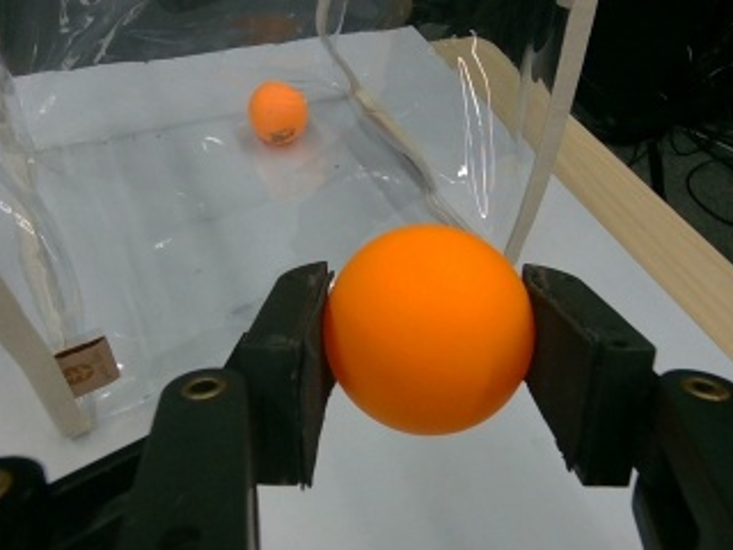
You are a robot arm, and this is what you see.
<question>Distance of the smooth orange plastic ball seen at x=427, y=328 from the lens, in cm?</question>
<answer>7.1 cm.</answer>
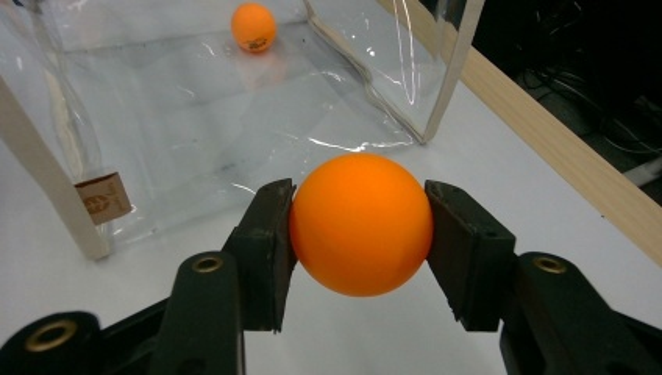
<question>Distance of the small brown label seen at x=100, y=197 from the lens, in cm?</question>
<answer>15.9 cm.</answer>
